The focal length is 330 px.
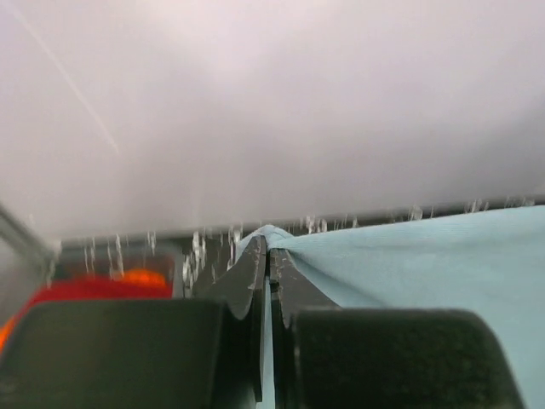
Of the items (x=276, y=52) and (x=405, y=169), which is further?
(x=405, y=169)

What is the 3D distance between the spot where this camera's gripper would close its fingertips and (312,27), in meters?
0.321

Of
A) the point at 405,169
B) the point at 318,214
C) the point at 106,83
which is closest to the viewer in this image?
the point at 106,83

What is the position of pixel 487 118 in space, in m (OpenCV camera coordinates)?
(0.339, -0.142, 0.521)

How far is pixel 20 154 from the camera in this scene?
46.4 cm

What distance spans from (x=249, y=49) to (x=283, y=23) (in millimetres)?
48

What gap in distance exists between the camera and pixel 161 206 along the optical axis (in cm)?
59.7

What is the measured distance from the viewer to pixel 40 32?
0.343 metres

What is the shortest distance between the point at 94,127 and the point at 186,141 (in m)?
0.122

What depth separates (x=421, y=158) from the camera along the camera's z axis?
1.904ft

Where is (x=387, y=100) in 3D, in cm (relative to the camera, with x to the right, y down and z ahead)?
(16.1, -15.2, 47.0)

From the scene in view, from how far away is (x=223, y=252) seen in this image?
637mm

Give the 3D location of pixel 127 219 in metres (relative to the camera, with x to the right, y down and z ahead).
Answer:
(-0.273, 0.022, 0.615)

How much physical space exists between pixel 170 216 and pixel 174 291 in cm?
15.0

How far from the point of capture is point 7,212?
0.548 meters

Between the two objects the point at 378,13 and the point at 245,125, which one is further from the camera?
the point at 245,125

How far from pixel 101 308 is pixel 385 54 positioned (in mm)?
456

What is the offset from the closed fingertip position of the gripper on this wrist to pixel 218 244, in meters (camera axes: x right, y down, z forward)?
(-0.106, 0.053, 0.498)

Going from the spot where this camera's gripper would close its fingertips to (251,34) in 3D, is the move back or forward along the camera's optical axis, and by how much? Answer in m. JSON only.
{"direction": "forward", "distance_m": 0.223}

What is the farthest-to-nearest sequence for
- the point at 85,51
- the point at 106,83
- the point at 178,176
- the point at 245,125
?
the point at 178,176, the point at 245,125, the point at 106,83, the point at 85,51

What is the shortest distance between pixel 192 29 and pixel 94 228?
1.426ft

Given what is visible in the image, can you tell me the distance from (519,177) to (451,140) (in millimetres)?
235

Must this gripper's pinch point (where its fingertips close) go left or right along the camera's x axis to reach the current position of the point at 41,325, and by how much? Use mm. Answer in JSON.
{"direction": "left", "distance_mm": 21}

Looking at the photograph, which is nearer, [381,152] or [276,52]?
[276,52]

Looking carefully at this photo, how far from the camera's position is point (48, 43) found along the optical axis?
0.352 m

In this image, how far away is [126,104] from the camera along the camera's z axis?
1.385 ft

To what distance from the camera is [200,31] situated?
36.3cm
